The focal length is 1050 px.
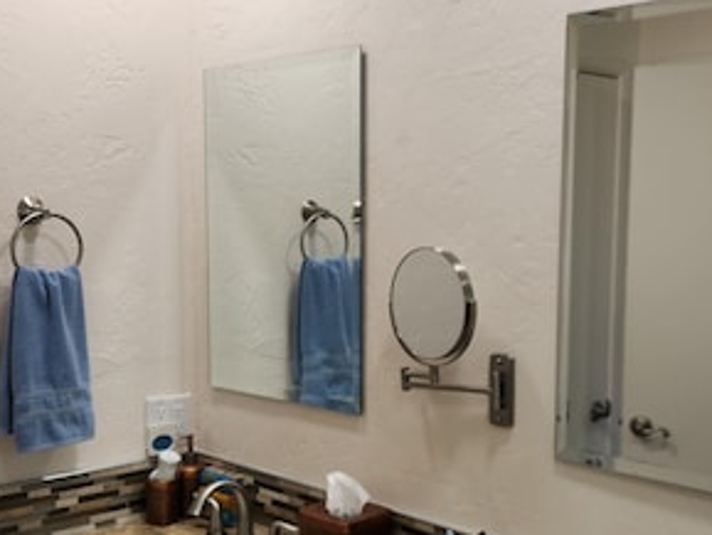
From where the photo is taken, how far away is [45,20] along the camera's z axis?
2.19 metres

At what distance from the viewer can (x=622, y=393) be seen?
1.62m

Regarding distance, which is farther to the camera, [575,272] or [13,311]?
[13,311]

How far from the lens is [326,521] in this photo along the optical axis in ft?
6.26

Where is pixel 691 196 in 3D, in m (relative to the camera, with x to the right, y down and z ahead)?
(0.49, -0.10, 1.53)

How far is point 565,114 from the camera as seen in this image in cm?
168

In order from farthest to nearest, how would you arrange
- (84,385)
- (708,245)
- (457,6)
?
(84,385) > (457,6) > (708,245)

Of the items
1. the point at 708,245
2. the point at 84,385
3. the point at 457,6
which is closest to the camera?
the point at 708,245

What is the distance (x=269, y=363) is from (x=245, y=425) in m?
0.17

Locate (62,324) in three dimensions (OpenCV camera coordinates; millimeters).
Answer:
(-600, 118, 2139)

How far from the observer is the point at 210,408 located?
2.40 metres

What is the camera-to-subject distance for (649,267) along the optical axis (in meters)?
1.58

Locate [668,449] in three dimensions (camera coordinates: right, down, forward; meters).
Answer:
(0.47, 0.28, 1.56)

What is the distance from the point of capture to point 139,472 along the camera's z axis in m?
2.36

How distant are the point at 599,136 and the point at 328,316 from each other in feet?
2.30

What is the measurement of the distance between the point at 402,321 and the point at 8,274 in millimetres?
844

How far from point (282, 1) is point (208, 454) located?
1.02m

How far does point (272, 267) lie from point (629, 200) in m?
0.87

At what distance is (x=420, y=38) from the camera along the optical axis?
6.26 feet

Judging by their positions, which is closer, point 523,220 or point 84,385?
point 523,220

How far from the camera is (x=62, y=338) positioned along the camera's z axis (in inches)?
84.4

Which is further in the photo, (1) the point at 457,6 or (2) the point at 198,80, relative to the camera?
(2) the point at 198,80

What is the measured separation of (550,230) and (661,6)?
1.23ft
